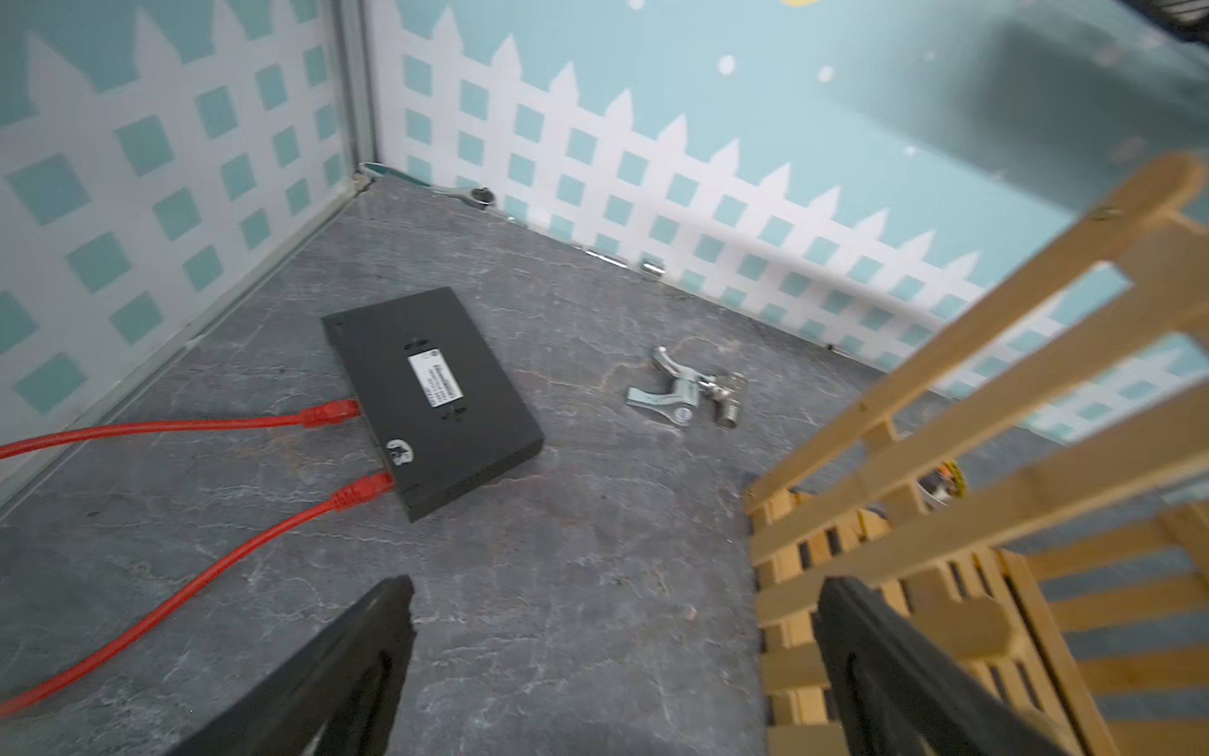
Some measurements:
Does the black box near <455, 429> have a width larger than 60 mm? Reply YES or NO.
YES.
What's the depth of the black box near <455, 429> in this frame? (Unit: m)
0.290 m from the camera.
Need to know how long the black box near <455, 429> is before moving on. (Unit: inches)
Around 6.2 in, longest side.
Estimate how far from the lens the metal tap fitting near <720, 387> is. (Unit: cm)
I'd say 40.2 cm.
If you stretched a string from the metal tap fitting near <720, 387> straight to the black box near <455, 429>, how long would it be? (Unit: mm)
Looks like 240 mm.
